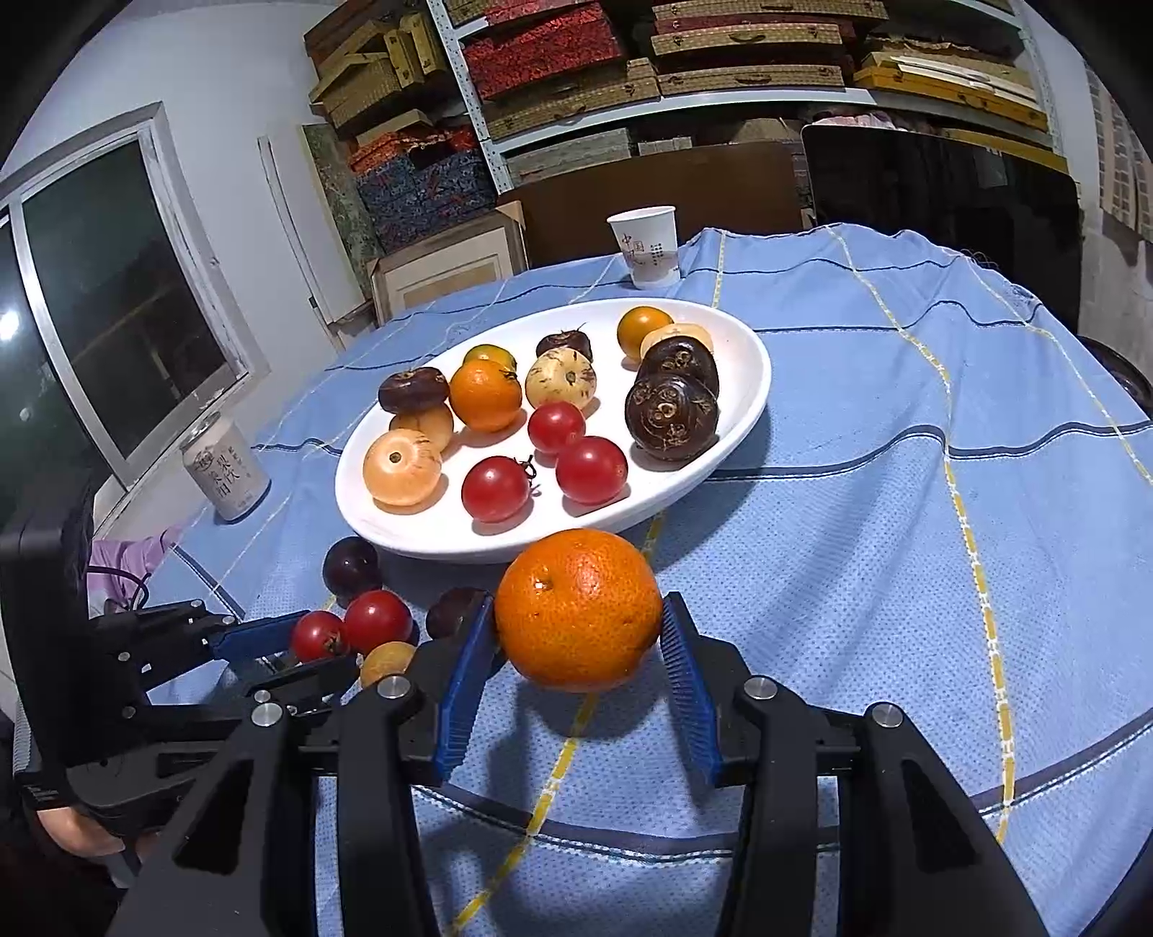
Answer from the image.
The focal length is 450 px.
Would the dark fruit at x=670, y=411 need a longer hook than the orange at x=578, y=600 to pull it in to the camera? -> yes
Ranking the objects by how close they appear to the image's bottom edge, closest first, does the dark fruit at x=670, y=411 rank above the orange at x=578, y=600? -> no
